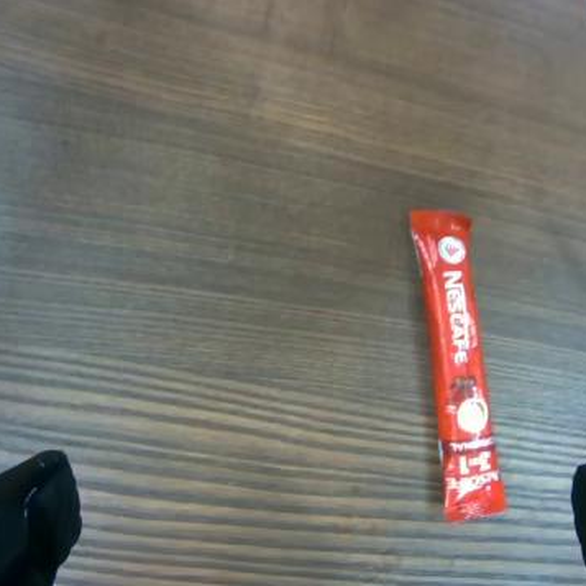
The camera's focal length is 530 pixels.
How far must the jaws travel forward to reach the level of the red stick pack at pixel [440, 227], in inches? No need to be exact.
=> Around 8in forward.
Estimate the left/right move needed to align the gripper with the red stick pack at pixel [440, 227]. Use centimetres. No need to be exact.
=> Roughly 6cm right.
